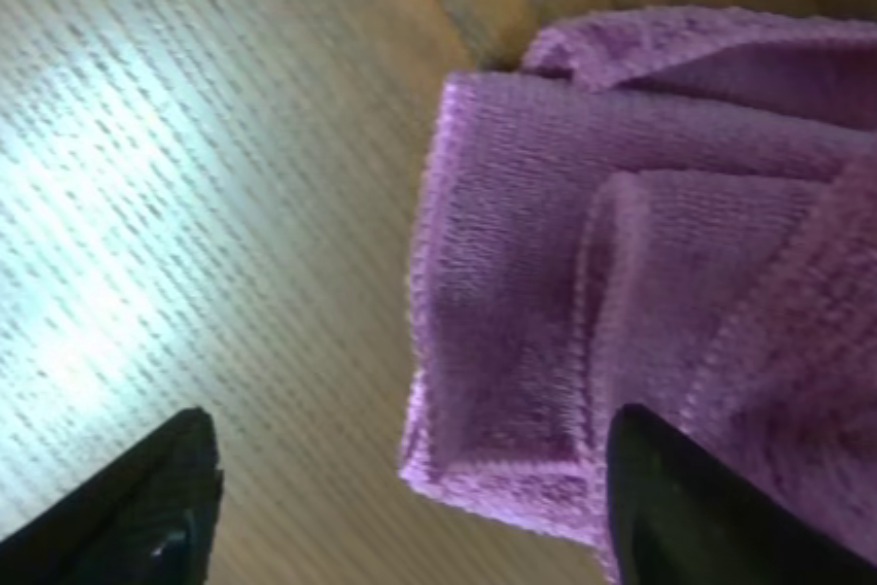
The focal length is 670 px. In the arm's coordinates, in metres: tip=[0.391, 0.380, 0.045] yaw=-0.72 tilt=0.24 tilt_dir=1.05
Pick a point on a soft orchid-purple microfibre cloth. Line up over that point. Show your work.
Soft orchid-purple microfibre cloth: pixel (742, 235)
Going straight down, the gripper lands at: (410, 381)
Gap right in the image ≈ 0.055 m
Gap up in the image ≈ 0.027 m
Image right, in the arm's axes = (cos(yaw), sin(yaw)) = (cos(-0.72), sin(-0.72)) = (0.752, -0.659)
Image up, in the arm's axes = (-sin(yaw), cos(yaw)) = (0.659, 0.752)
Move = gap right × image right + gap up × image up = 0.055 × (0.752, -0.659) + 0.027 × (0.659, 0.752) = (0.059, -0.016) m
New position = tip + move = (0.391, 0.380) + (0.059, -0.016) = (0.450, 0.364) m
Distance to move = √(0.059² + (-0.016)²) = 0.061 m
Lined up to begin with (within 0.02 m)? 0.061 ≥ 0.02, so no
